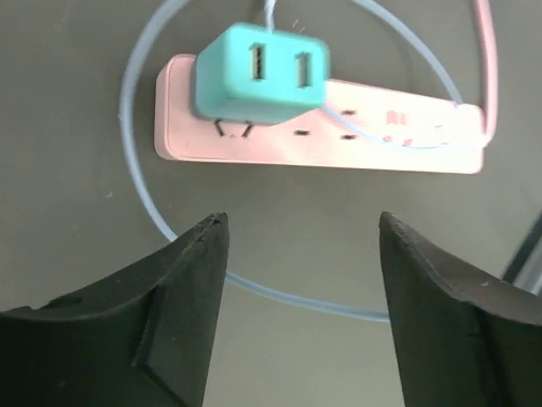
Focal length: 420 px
Along where the gripper points, the separation between its tips and the pink socket strip at column 405, row 119 is 97 mm.
The blue plug at column 259, row 76 sits 54 mm from the gripper's fingertips.
Measured against the claw, the pink socket strip at column 405, row 119 lies right.
